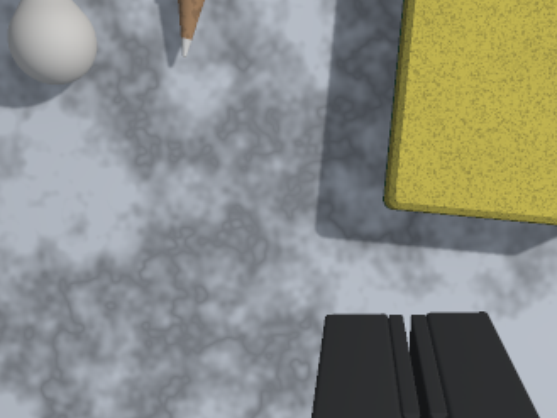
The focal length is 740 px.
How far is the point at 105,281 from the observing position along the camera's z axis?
264 millimetres

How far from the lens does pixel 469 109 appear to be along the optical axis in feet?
0.75

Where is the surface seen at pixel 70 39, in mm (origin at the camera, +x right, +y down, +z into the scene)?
(-65, -52, 241)

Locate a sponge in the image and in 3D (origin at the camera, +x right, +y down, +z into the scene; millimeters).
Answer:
(518, 44), at (74, -50, 228)

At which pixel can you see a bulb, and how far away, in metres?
(49, 24), 0.239 metres

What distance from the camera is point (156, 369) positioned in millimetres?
262

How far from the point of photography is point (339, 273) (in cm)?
25.8

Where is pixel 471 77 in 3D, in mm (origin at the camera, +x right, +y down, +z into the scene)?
(60, -41, 229)

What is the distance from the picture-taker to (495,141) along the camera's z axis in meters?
0.23

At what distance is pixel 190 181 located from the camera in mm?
262

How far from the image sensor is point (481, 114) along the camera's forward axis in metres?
0.23

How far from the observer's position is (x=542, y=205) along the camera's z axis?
22.7 centimetres
